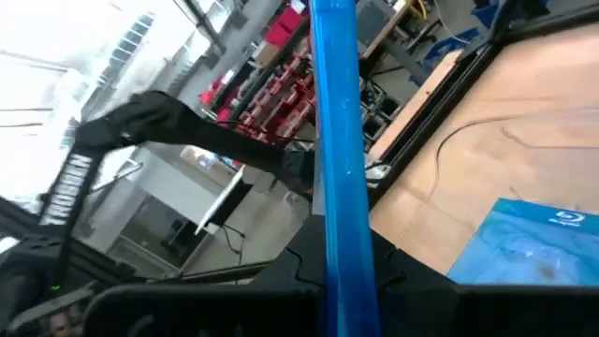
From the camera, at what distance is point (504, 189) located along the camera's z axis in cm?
33.6

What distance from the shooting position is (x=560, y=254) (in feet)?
0.736

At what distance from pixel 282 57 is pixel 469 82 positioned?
1565 mm

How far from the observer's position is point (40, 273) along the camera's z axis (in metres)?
0.340

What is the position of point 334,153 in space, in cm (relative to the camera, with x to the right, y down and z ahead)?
(0.7, -0.4, 6.7)

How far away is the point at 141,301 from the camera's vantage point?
3.6 cm

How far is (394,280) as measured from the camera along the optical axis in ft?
0.199

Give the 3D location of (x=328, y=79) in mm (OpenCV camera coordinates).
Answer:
(6, -21, 69)

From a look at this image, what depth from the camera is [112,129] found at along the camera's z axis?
16.08 inches

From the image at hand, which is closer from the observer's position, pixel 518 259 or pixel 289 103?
pixel 518 259

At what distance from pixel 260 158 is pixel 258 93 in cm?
156.9

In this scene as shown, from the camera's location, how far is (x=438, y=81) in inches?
24.56

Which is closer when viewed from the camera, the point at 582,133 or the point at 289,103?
the point at 582,133

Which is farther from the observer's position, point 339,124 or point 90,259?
point 90,259

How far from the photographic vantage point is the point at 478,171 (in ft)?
1.271

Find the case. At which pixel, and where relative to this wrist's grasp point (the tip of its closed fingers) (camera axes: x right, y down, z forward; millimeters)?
[339, 215], offset (-3, -9, -46)

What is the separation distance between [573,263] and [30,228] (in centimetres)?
66.2
